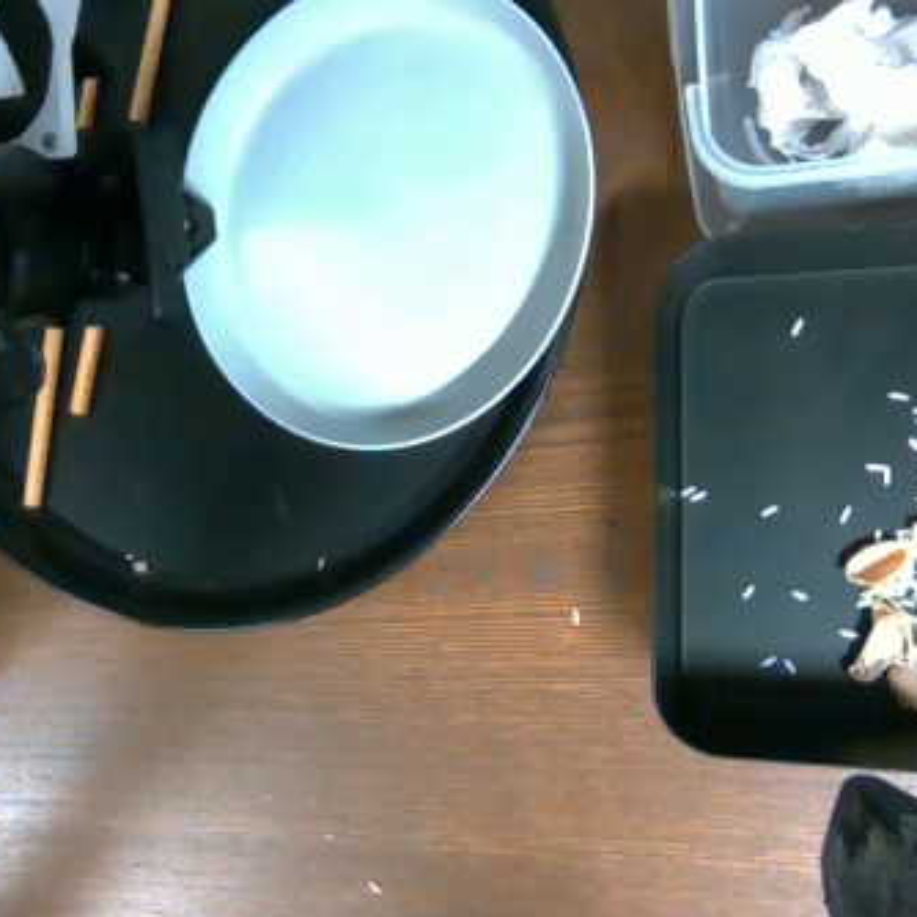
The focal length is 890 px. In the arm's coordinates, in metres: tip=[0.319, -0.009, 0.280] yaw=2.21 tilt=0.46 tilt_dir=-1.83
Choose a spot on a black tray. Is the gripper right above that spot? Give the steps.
Black tray: pixel (778, 415)
Where the gripper would land: (607, 530)
Offset right in the picture: about 0.065 m
Offset up in the picture: about 0.047 m
Picture right, in the arm's axes = (cos(yaw), sin(yaw)) = (cos(2.21), sin(2.21)) = (-0.597, 0.803)
Picture up, in the arm's axes = (-sin(yaw), cos(yaw)) = (-0.803, -0.597)
Move = offset right * picture right + offset up * picture up = 0.065 * (-0.597, 0.803) + 0.047 * (-0.803, -0.597) = (-0.077, 0.024) m
Target = tip + move = (0.319, -0.009) + (-0.077, 0.024) = (0.242, 0.015) m
Distance to move = sqrt((-0.077)^2 + 0.024^2) = 0.081 m
Lined up (within 0.02 m)? 0.081 >= 0.02, so no
